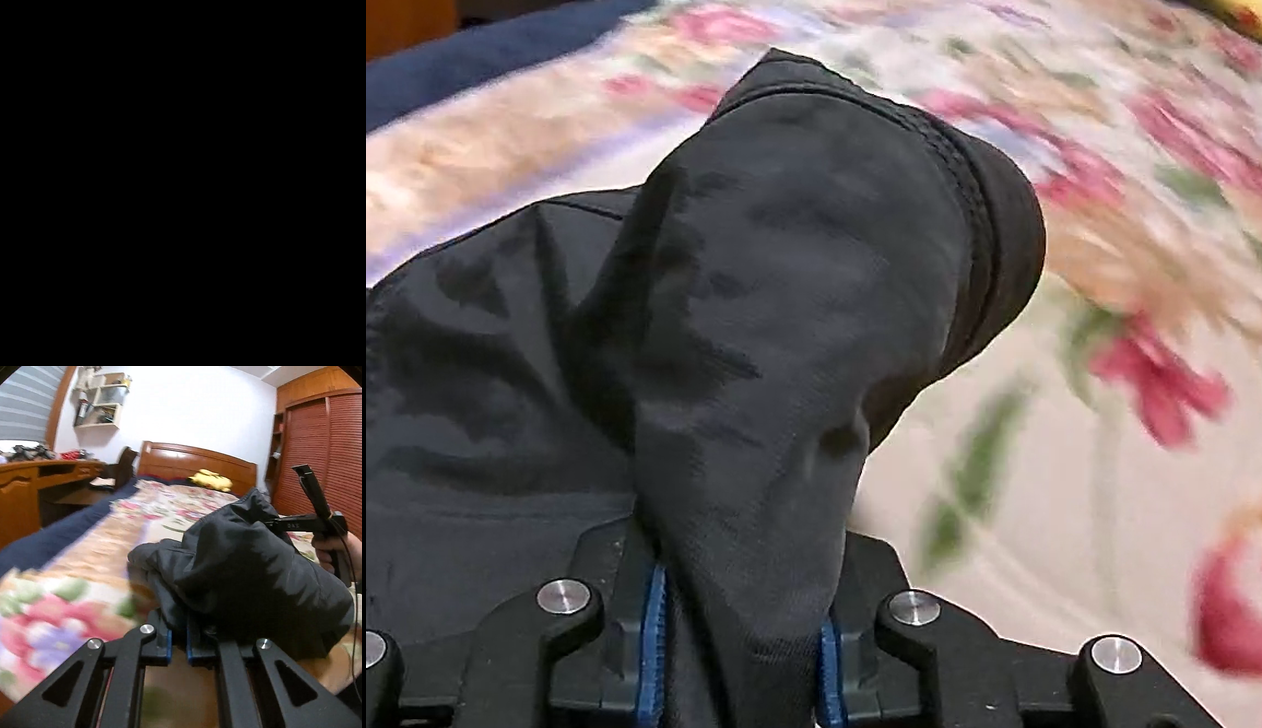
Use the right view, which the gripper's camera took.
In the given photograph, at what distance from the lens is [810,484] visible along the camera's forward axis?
0.093 m

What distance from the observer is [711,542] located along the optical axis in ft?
0.287

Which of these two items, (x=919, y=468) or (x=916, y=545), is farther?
(x=919, y=468)

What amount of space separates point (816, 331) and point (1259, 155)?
2.975 feet

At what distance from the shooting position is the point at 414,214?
13.55 inches

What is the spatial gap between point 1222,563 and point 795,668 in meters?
0.286

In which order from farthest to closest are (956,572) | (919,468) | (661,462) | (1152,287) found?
(1152,287)
(919,468)
(956,572)
(661,462)

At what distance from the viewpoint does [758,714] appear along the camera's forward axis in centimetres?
8.1

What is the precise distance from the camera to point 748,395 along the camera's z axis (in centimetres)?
9.5

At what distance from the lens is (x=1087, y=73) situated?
2.483ft

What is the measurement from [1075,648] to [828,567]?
7.97 inches

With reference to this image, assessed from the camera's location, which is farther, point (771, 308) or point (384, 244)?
point (384, 244)

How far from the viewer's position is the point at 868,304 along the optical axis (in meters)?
0.103

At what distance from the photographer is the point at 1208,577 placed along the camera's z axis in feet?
0.881

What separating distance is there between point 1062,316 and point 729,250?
32.3 cm

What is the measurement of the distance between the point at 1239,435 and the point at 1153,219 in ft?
0.747

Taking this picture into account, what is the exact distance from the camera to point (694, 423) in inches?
3.68

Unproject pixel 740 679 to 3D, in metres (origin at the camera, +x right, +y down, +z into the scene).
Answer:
(-0.009, 0.041, 0.081)

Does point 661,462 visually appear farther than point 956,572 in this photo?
No

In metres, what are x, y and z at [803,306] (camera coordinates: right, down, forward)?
(-0.002, -0.008, 0.099)

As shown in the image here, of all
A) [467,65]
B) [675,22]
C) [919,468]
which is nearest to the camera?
[919,468]

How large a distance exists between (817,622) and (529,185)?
1.239ft

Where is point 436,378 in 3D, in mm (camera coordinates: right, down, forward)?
(-98, 6, 156)
